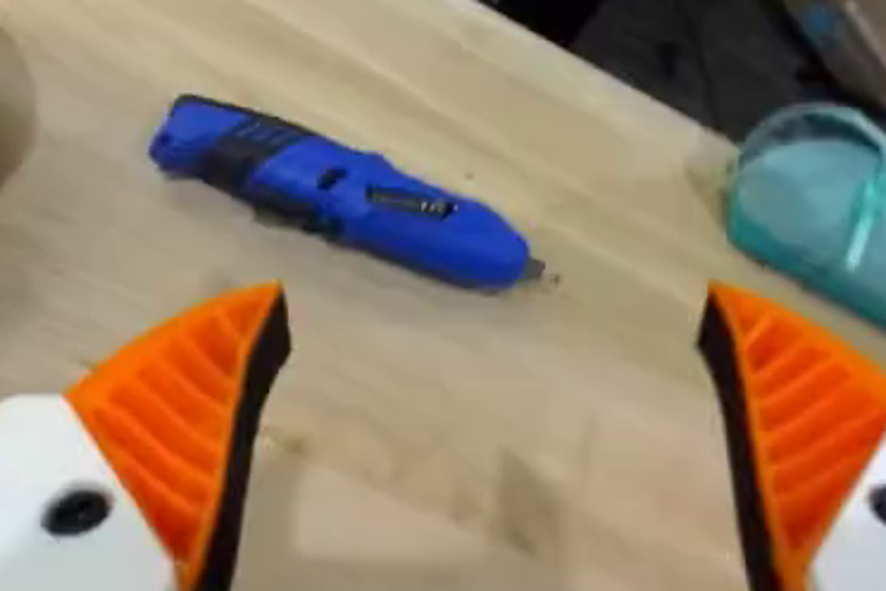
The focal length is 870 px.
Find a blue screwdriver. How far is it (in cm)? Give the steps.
Location: (313, 182)
Edges: (335, 239), (366, 154)
Apparent size = √((366 − 335)² + (239 − 154)²) = 90 px
Actual size ≈ 5.2 cm
Distance from the camera = focal length × actual size ÷ apparent size = 870 × 5.2 ÷ 90 = 50.3 cm
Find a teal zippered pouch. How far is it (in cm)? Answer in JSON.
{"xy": [849, 215], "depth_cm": 59.3}
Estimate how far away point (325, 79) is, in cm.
56.3
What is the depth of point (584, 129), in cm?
62.7
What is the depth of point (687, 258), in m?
0.620
